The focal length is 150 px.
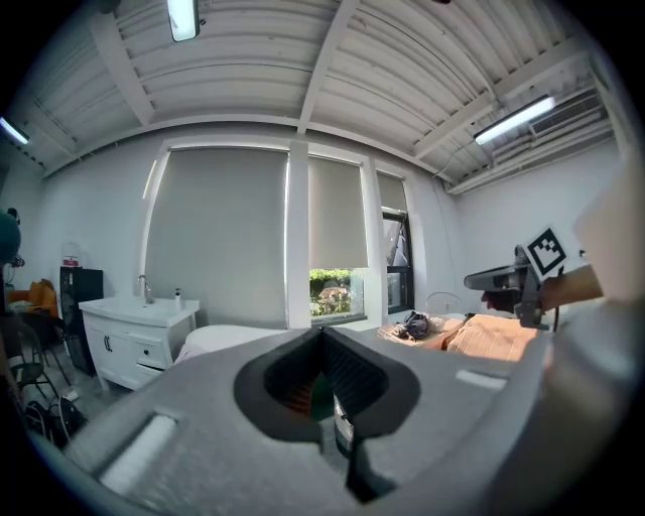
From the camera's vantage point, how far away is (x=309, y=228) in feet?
5.381

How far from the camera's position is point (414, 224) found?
208.2cm

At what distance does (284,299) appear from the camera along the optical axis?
4.842ft

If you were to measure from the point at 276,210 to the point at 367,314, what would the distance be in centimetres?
168.0

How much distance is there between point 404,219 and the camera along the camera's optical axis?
2.220 metres

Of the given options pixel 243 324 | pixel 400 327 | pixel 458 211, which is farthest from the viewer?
pixel 458 211

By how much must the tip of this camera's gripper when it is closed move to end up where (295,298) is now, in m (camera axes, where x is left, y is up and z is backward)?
(0.246, -0.359, -1.243)

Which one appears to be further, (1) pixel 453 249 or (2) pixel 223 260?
(1) pixel 453 249

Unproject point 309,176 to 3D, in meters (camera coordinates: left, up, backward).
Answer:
(0.141, 0.924, -1.704)

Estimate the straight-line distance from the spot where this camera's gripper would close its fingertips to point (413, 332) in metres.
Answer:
1.301

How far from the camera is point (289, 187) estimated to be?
145.5cm

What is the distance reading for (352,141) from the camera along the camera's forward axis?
69.03 inches

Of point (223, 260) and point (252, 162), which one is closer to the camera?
point (223, 260)

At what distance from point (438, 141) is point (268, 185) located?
225.7cm

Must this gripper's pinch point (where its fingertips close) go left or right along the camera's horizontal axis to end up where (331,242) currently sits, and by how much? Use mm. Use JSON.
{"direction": "right", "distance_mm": 97}

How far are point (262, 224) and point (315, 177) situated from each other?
2.793 ft

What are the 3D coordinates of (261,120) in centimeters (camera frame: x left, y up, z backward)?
(65.8, 146.3, -128.0)

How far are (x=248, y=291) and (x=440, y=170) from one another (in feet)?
11.269

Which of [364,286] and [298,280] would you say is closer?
[298,280]

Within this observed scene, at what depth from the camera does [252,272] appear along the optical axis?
4.610ft

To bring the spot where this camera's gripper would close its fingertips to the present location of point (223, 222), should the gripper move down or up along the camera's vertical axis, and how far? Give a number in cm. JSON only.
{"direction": "up", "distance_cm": 37.3}

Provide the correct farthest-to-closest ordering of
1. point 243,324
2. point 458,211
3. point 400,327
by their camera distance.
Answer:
point 458,211 > point 243,324 > point 400,327

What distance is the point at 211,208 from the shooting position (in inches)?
52.31

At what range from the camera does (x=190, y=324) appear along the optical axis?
0.967m

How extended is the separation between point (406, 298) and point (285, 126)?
2.943 metres

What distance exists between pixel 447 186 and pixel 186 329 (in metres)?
4.262

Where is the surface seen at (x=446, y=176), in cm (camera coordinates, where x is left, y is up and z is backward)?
(-231.4, 142.9, -216.5)
